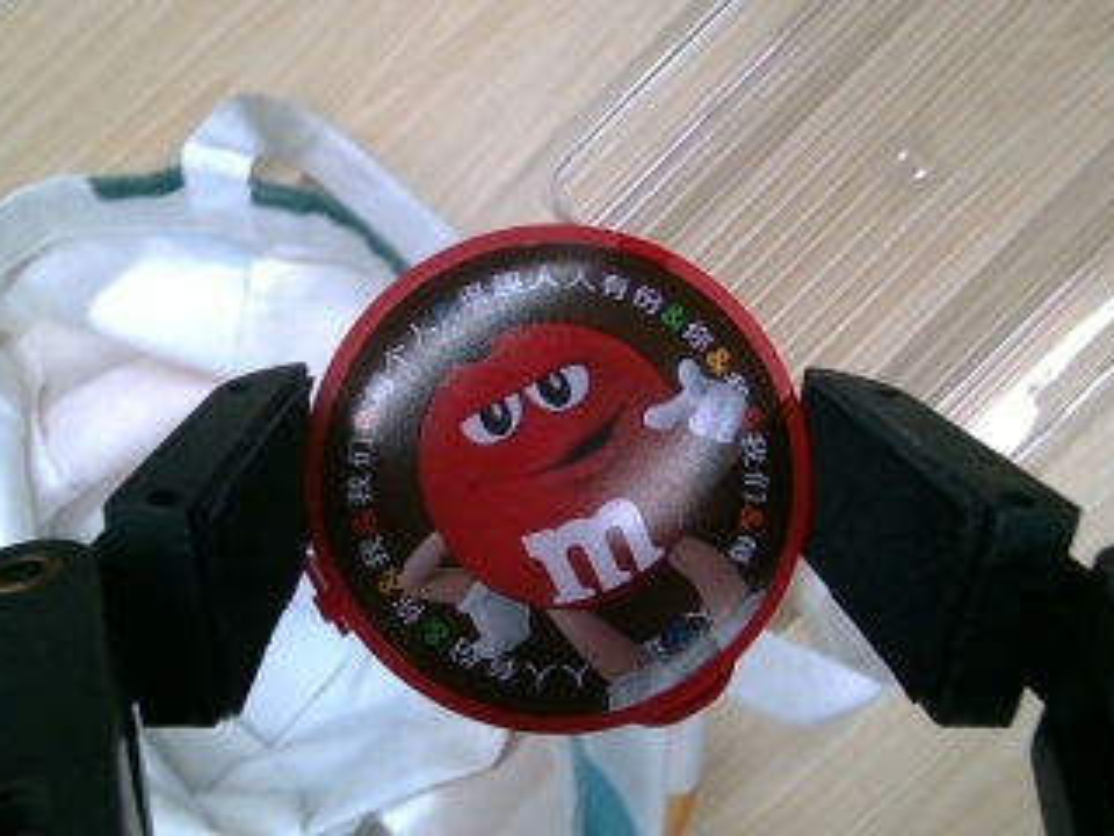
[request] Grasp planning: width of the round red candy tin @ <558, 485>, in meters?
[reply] 0.058
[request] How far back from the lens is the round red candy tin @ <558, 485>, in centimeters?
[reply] 8.5
